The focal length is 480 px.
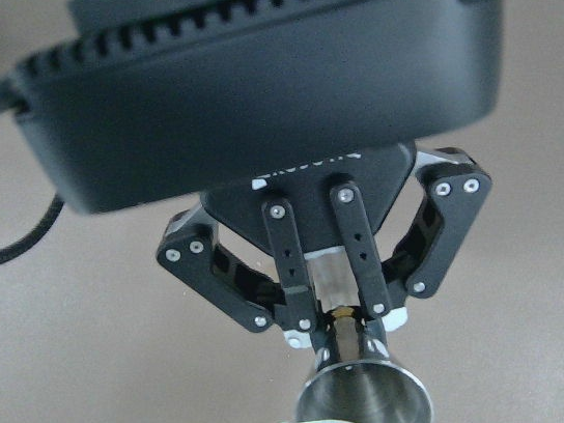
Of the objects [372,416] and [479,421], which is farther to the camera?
[479,421]

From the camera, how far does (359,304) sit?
20.6cm

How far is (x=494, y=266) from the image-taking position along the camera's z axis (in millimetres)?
384

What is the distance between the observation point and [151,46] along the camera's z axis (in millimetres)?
76

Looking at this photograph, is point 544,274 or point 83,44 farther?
point 544,274

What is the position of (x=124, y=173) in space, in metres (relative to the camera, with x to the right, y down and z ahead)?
(-0.028, -0.007, 0.086)

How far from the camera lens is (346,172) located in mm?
172

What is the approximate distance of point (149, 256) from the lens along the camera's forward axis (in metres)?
0.39

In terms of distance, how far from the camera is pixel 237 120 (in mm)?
81

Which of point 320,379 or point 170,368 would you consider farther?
point 170,368

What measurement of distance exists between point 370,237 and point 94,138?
0.390 ft

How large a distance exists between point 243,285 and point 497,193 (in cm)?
26.2

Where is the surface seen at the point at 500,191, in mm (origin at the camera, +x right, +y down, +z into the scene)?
(173, -16, 380)

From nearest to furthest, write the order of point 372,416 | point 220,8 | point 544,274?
point 220,8 → point 372,416 → point 544,274

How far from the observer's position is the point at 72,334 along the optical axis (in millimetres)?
396

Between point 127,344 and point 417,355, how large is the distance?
239 mm

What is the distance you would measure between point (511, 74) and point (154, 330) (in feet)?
1.15

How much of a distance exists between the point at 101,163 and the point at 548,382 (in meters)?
0.42

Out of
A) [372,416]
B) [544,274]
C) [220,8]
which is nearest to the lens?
[220,8]

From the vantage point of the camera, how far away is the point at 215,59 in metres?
0.08

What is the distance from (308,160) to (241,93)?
16 millimetres

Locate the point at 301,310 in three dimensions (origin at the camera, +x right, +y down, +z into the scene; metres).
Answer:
(0.008, 0.041, 0.197)

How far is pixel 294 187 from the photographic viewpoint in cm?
17.4
